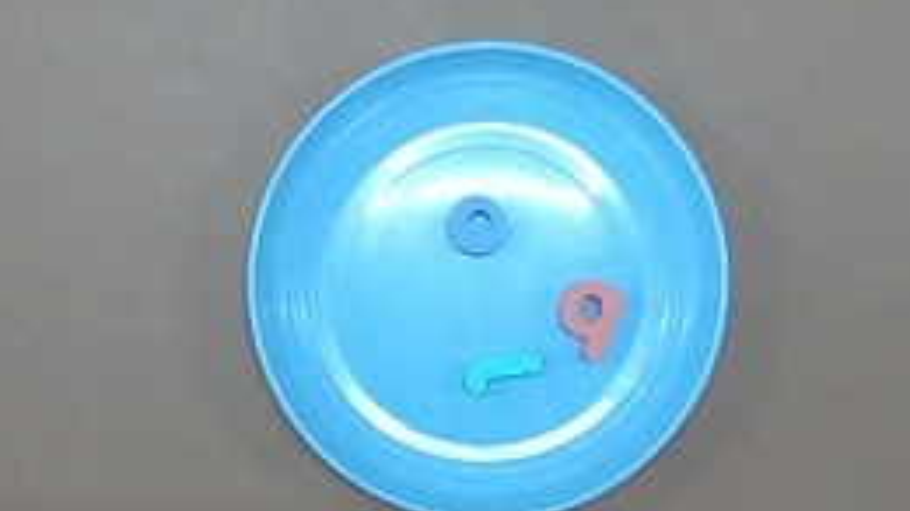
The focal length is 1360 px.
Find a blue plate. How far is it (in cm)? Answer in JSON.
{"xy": [491, 243], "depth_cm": 57.6}
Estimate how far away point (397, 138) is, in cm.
57.1
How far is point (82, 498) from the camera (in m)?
0.592
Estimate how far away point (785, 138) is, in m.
0.579
